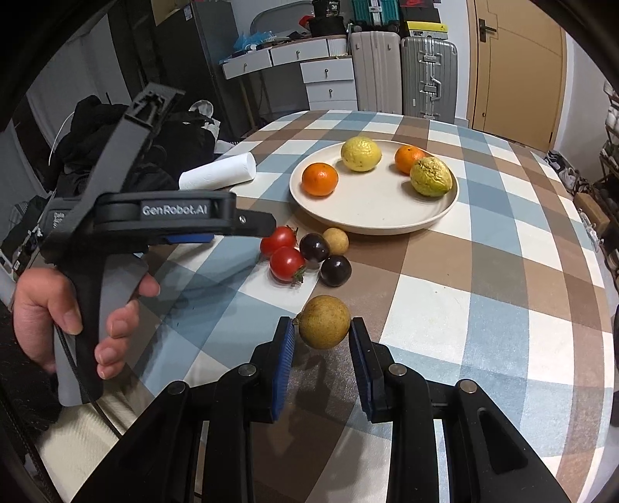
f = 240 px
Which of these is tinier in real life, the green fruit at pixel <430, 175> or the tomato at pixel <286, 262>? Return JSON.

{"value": "tomato"}

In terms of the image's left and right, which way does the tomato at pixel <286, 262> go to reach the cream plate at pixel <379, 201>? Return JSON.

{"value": "right"}

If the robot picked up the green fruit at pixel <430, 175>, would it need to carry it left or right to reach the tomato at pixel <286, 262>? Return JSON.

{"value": "left"}

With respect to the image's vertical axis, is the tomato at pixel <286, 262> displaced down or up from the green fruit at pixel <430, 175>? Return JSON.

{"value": "down"}

